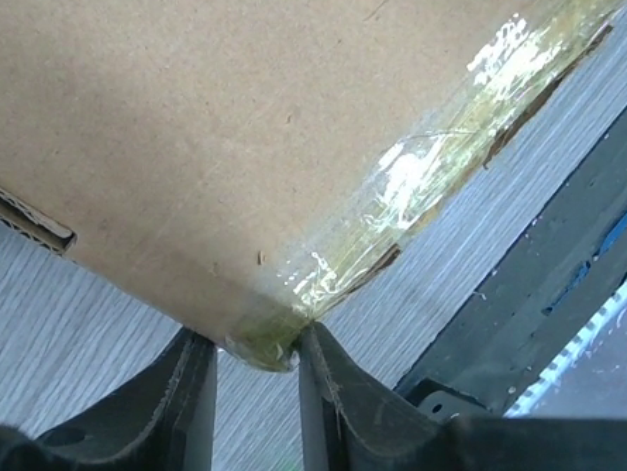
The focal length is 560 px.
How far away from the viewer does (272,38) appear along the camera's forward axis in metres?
0.095

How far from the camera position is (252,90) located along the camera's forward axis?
97 mm

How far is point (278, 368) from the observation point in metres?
0.137

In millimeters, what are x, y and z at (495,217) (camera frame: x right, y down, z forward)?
(79, -7, 251)

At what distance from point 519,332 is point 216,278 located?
0.234m

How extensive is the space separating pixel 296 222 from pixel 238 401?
0.134m

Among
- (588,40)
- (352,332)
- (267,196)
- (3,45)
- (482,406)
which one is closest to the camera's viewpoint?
(3,45)

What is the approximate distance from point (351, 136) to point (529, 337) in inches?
9.34

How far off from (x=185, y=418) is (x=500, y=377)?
0.881ft

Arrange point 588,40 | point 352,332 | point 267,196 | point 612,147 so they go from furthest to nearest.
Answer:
point 612,147, point 352,332, point 588,40, point 267,196

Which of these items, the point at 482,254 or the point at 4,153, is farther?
the point at 482,254

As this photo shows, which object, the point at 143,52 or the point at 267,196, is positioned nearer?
the point at 143,52

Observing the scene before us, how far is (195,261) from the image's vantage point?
0.109 m

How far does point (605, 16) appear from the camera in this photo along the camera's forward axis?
0.132 meters

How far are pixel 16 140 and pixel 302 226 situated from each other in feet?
0.190

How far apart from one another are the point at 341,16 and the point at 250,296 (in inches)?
2.34

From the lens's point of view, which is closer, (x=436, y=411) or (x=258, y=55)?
(x=258, y=55)

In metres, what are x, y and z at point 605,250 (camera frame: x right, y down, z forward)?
(0.154, 0.008, 0.305)

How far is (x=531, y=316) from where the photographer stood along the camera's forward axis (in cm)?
30.2

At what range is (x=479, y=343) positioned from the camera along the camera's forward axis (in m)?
0.292

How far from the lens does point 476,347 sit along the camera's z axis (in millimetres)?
293

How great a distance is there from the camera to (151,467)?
60 mm

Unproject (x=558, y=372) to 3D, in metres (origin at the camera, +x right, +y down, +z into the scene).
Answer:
(0.151, 0.085, 0.350)
